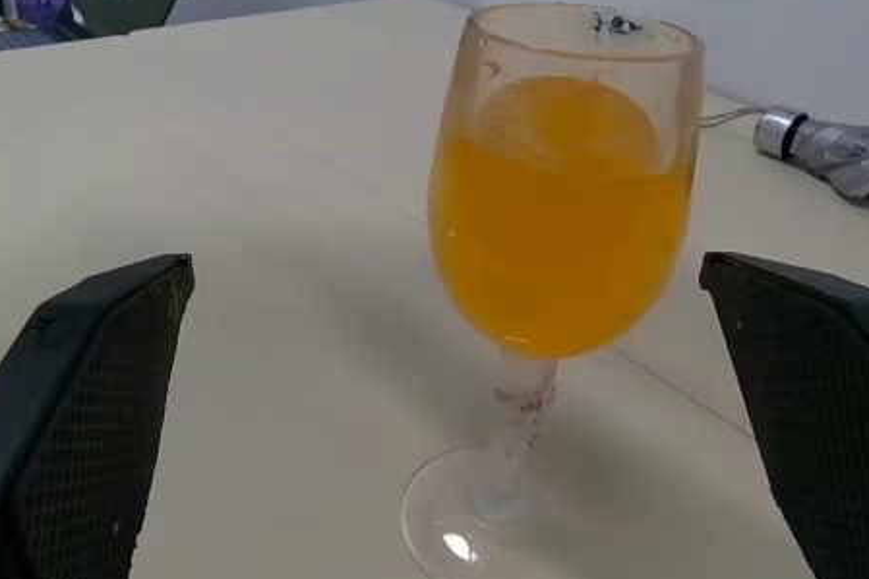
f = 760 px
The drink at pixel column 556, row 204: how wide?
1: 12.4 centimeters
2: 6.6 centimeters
2
